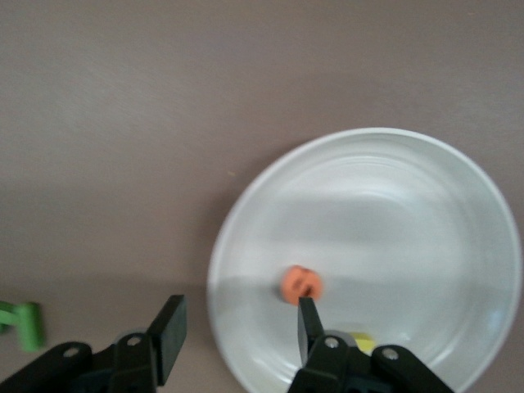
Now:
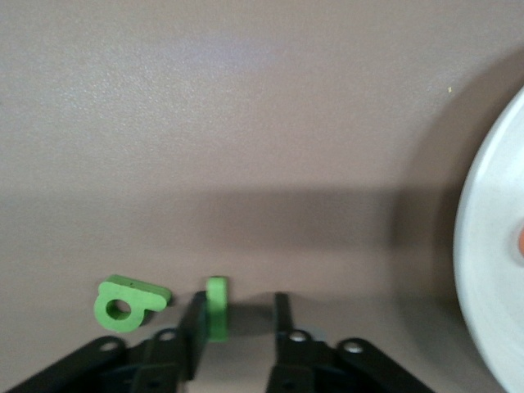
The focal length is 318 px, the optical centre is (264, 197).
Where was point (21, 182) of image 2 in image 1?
out of view
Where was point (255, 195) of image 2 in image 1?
[88, 240]
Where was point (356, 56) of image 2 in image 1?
[164, 143]
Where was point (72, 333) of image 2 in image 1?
out of view
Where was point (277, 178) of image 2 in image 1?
[105, 229]
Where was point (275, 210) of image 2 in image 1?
[103, 252]
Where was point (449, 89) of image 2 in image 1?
[234, 171]
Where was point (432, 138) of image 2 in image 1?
[222, 206]
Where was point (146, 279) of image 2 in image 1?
[2, 299]
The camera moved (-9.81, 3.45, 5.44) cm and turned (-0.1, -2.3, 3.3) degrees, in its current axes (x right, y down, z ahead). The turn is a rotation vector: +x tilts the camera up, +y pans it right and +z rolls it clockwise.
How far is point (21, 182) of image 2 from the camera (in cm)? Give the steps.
Match in image 1: out of view, so can't triangulate
Depth by eye ≈ 14.8 cm
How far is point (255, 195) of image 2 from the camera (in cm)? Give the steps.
Match in image 1: (88, 240)
Lens distortion: small
Corrected for the turn = (88, 240) rotated by (0.1, 2.3, -3.3) degrees = (107, 248)
Disparity in x = 107 - 255 = -148 px
Pixels from centre = 107 - 264 = -157 px
Depth = (focal length · move right - pixels from centre · move ahead) / disparity = (318 · (-9.81) - (-157) · 5.44) / (-148) = (-3119.58 - (-854.08)) / (-148) = -2265.5 / (-148) = 15.3 cm
